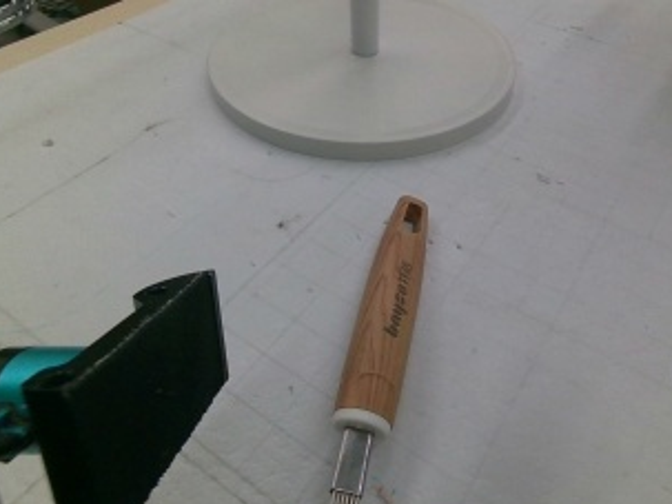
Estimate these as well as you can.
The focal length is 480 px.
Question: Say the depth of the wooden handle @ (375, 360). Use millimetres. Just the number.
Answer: 171

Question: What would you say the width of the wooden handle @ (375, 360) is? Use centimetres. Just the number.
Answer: 2

